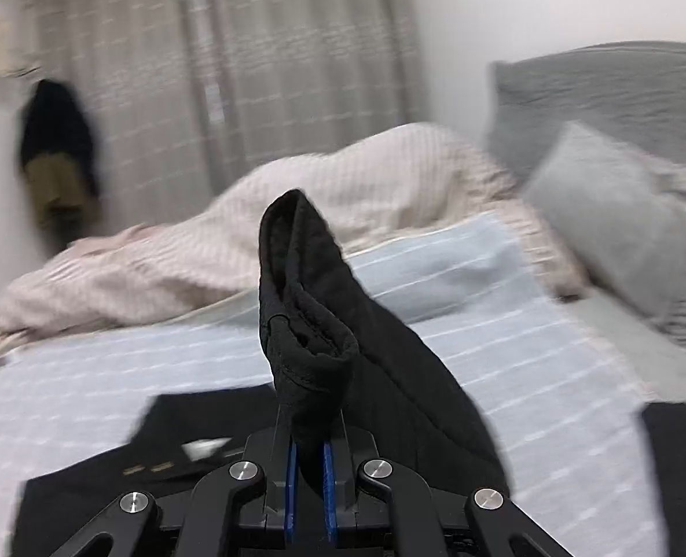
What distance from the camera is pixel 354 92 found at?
209.3 centimetres

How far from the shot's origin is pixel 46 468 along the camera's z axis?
1.189 ft

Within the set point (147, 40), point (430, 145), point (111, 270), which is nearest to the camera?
point (111, 270)

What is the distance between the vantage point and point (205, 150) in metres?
1.983

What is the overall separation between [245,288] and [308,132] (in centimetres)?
166.4

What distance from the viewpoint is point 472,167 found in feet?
3.298

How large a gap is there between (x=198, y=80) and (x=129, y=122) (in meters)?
0.509

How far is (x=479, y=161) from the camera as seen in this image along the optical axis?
102.7cm

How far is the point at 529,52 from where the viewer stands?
107.2cm

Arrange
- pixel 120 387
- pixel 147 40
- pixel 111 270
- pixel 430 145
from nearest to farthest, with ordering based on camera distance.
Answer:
1. pixel 120 387
2. pixel 111 270
3. pixel 430 145
4. pixel 147 40

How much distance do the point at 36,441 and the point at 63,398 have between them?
12.7cm

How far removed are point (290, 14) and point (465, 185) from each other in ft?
5.971

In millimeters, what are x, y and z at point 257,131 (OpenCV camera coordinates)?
(-509, -920, 2032)

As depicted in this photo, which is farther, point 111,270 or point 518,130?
point 518,130

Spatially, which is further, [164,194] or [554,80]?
[164,194]

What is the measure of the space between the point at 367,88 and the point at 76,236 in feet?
6.967

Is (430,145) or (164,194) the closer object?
(430,145)

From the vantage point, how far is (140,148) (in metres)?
1.859

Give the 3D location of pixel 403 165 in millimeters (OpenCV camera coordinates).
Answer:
(165, -305, 917)

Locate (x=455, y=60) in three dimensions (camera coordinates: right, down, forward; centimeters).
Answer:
(64.7, -120.9, 163.4)

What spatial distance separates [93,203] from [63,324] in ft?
4.885

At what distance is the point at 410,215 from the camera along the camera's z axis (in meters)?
0.848

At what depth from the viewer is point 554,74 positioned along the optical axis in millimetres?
962
